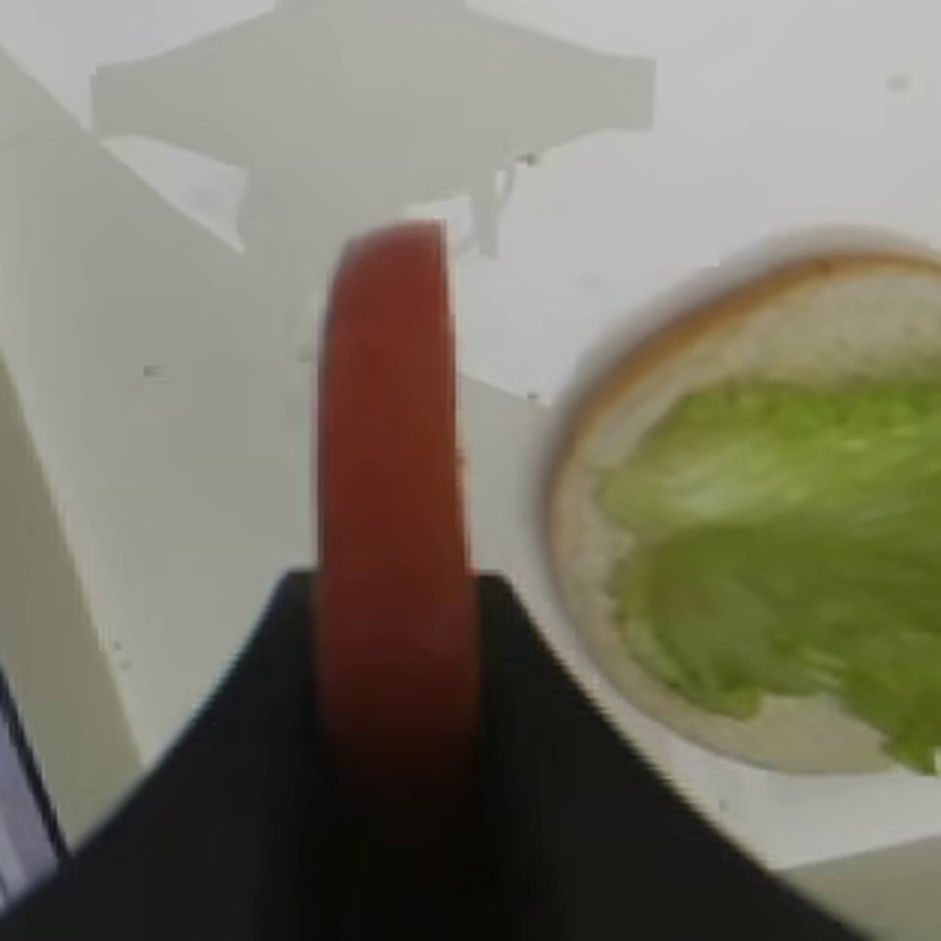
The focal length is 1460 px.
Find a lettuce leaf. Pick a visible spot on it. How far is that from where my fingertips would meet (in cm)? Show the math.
Where the fingertips would meet: pixel (399, 679), depth ≈ 12.1 cm
Lettuce leaf: pixel (900, 546), depth ≈ 22.8 cm
Forward = object depth - fingertip depth = 22.8 - 12.1 = 10.7 cm
Right of the fingertips ≈ 7.8 cm
Down from the fingertips ≈ 0.4 cm
Total distance = sqrt(forward^2 + right^2 + down^2) = sqrt(10.7^2 + 7.8^2 + 0.4^2) = 13.2 cm
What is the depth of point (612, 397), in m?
0.23
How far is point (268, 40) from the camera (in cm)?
22.3
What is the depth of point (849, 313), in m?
0.22
